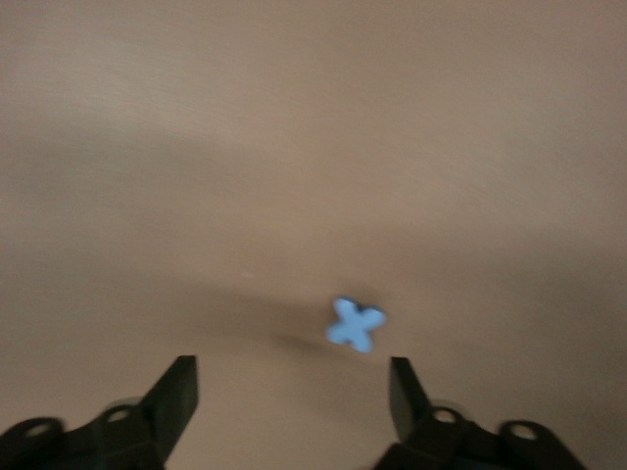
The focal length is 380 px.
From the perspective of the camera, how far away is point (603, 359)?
20.0 cm

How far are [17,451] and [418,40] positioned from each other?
209 millimetres

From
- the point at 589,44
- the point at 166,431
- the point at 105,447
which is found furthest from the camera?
the point at 589,44

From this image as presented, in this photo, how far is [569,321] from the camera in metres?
0.198

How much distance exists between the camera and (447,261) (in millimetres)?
195

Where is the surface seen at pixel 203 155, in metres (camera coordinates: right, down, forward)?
(-0.057, -0.043, 0.192)

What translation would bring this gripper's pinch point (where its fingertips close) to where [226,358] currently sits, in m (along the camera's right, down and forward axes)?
(-0.039, 0.004, 0.045)

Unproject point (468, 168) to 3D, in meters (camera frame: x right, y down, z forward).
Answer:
(0.075, -0.035, 0.188)

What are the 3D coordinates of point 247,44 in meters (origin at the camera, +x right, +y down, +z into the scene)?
(-0.033, -0.094, 0.182)

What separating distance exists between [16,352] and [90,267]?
2.71 inches

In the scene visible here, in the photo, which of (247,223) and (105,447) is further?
(247,223)

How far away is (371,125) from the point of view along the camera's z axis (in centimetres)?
18.6

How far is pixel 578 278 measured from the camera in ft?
0.636

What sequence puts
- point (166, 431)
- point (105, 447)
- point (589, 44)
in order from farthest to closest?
point (589, 44) → point (166, 431) → point (105, 447)

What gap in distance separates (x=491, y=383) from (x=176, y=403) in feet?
0.534

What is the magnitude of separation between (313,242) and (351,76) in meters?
0.083

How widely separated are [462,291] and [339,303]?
2.55 inches

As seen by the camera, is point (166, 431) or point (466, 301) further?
point (466, 301)

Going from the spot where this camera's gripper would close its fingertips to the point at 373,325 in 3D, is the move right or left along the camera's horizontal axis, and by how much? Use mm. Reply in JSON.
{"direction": "right", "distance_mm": 40}

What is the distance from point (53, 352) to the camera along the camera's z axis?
8.36 inches

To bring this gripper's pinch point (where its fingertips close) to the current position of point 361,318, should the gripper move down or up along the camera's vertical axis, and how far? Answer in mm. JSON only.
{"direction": "up", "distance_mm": 21}

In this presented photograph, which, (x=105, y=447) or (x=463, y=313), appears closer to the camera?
(x=105, y=447)

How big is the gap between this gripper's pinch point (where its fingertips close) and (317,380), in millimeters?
49

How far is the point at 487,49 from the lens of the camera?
178mm

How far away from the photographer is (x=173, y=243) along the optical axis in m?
0.200

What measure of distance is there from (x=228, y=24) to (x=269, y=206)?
0.293ft

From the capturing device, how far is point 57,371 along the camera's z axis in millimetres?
214
